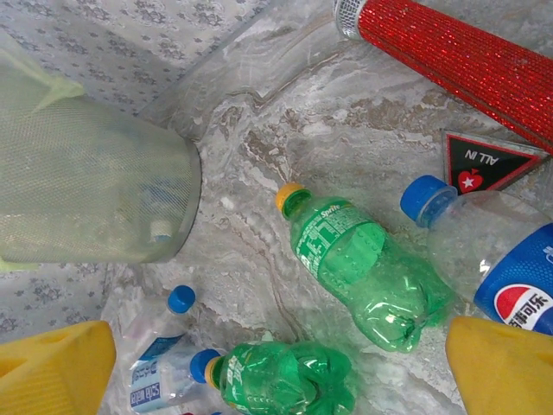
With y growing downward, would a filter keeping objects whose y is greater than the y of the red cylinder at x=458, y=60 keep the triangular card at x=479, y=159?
yes

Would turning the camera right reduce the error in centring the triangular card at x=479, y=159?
yes

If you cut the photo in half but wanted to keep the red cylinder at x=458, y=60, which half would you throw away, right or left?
left

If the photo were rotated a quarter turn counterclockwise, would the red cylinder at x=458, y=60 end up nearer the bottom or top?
top

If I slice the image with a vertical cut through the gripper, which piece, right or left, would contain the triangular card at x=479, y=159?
right

